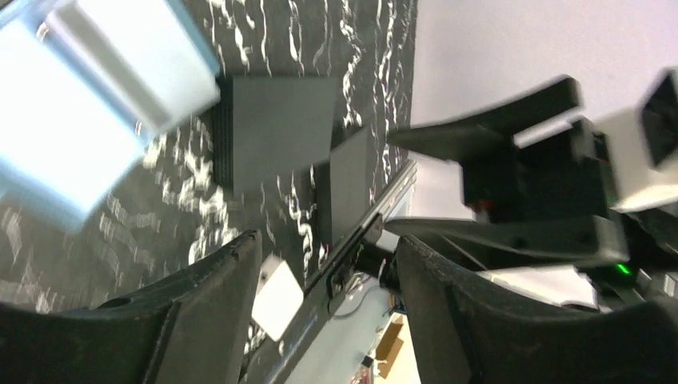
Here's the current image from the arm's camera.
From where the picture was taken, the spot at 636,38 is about 48 cm away.
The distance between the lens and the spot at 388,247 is 72 cm.
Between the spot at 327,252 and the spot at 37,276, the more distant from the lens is the spot at 327,252.
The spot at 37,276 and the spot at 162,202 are 9 cm apart.
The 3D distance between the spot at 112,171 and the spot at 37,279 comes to 8 cm.
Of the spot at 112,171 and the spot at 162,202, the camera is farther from the spot at 162,202.
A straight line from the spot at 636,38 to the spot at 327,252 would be 54 cm long.
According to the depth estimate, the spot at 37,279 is 22 cm from the camera.
